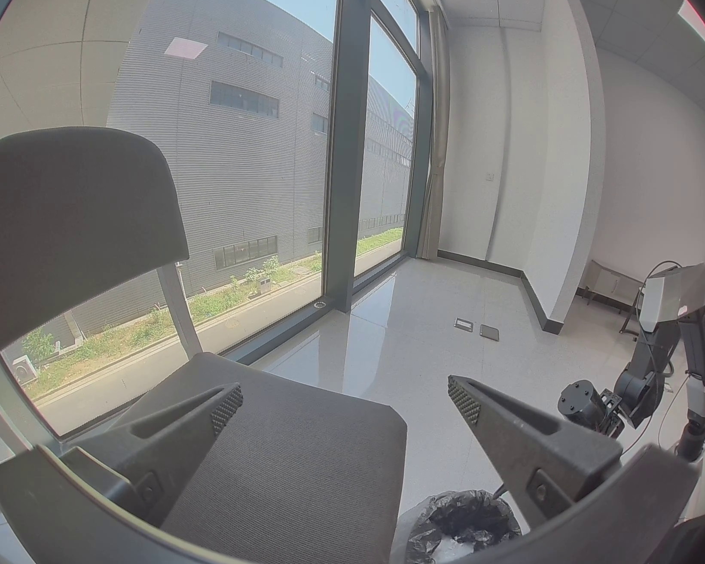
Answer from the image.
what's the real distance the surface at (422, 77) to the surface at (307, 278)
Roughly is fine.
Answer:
about 8 feet
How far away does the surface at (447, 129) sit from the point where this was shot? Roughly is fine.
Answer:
about 6 feet
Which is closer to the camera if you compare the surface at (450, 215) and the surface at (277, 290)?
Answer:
the surface at (277, 290)
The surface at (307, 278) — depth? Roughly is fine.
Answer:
about 4 feet
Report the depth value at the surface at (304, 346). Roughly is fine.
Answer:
about 3 feet
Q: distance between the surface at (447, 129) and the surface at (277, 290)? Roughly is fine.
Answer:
about 8 feet
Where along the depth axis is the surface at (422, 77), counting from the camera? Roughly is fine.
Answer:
about 6 feet
